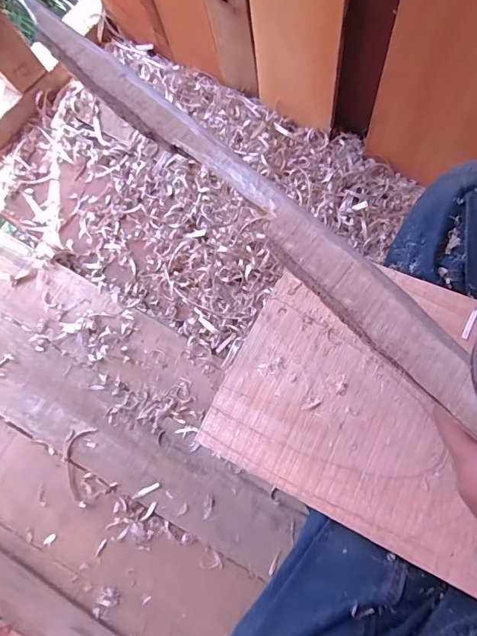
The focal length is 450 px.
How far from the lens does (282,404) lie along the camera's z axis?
1.264 feet

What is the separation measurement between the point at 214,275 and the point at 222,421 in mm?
233

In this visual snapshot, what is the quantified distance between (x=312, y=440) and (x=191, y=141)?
24.4 centimetres

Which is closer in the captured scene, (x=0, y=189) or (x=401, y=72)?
(x=401, y=72)

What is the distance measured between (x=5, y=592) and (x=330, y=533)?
371 millimetres

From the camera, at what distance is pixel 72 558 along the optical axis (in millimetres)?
554

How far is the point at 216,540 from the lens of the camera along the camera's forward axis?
21.12 inches

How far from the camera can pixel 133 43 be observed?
672mm

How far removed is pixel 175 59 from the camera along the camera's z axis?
65.3 centimetres

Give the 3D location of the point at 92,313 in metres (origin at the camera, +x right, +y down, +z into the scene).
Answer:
(-0.169, -0.013, 0.600)

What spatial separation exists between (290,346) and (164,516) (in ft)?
0.891

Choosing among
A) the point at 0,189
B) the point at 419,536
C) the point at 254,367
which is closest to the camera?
the point at 419,536

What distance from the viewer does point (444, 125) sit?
443 mm

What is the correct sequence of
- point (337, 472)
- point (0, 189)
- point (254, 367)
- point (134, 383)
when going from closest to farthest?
point (337, 472)
point (254, 367)
point (134, 383)
point (0, 189)

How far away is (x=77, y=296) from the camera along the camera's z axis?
610mm

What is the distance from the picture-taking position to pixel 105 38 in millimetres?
681

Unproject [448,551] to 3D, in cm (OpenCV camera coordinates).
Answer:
(15.0, 16.2, 31.1)

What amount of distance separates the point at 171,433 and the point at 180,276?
0.619 ft

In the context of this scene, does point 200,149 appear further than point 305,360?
No

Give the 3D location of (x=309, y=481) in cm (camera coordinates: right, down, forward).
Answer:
(6.0, 12.4, 36.1)

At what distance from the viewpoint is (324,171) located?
580mm

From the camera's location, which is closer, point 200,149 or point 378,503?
point 200,149

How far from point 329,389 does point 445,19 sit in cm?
34.3
